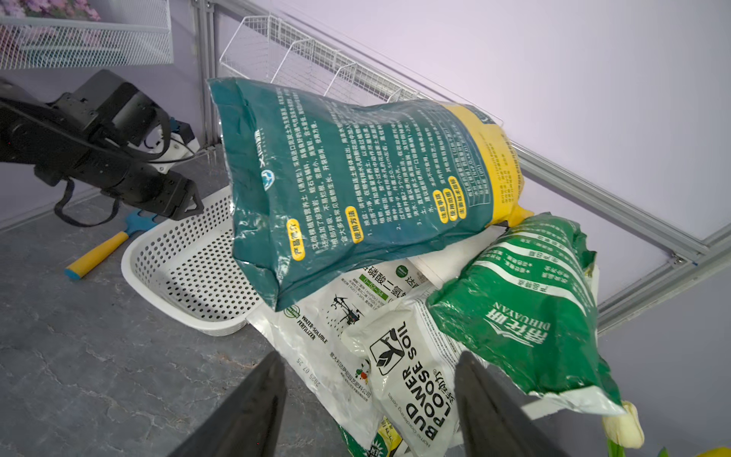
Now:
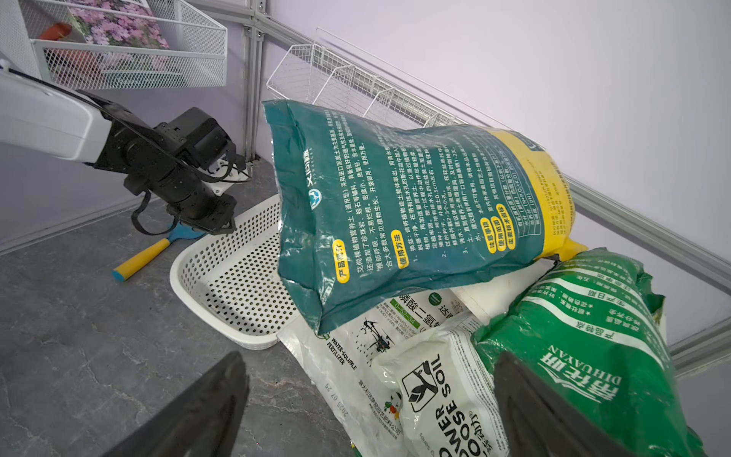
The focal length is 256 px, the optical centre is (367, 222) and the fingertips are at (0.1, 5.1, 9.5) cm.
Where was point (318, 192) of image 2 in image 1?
[271, 173]
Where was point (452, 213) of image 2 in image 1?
[406, 187]
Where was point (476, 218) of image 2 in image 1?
[429, 191]
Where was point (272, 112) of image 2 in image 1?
[218, 91]
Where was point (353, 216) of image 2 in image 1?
[306, 194]
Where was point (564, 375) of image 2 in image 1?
[505, 327]
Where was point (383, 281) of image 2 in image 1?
[339, 256]
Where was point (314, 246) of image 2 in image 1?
[269, 227]
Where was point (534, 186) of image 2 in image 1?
[484, 158]
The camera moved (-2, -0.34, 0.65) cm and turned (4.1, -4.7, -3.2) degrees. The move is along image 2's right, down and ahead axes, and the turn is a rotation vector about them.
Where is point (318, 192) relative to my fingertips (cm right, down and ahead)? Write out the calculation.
Match in image 1: (271, 173)
Lens distortion: small
With the camera's turn undone = (271, 173) rotated by (-4.1, 4.7, 3.2) degrees = (297, 188)
Shift in x = 297 − 318 = -21 px
Pixels from centre = 297 − 367 = -70 px
Depth = (focal length × move right − pixels from centre × move ahead) ÷ shift = (256 × (-2) − (-70) × 0.65) ÷ (-21) = (-512 − (-45.5)) ÷ (-21) = -466.5 ÷ (-21) = 22.2 cm
Right of the camera ≈ -4.2 cm
Down from the camera ≈ -2.4 cm
From the fingertips = (right, down, depth) − fingertips = (-4.2, -2.4, 22.2) − (0.1, 5.1, 9.5) = (-4.3, -7.5, 12.7) cm
Would closing now pinch that exact spot? no
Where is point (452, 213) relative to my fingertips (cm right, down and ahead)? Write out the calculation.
Match in image 1: (406, 187)
Lens distortion: small
With the camera's turn undone = (406, 187) rotated by (-4.1, 4.7, 3.2) degrees = (429, 208)
Shift in x = 429 − 452 = -23 px
Pixels from centre = 429 − 367 = 62 px
Depth = (focal length × move right − pixels from centre × move ahead) ÷ shift = (256 × (-2) − 62 × 0.65) ÷ (-23) = (-512 − 40.3) ÷ (-23) = -552.3 ÷ (-23) = 24.0 cm
Right of the camera = (x − centre x) × depth ÷ focal length = (452 − 367) × 24.0 ÷ 256 = 8.0 cm
Down from the camera = (y − centre y) × depth ÷ focal length = (213 − 222) × 24.0 ÷ 256 = -0.8 cm
From the fingertips = (right, down, depth) − fingertips = (8.0, -0.8, 24.0) − (0.1, 5.1, 9.5) = (7.9, -5.9, 14.5) cm
Would closing now pinch that exact spot? no
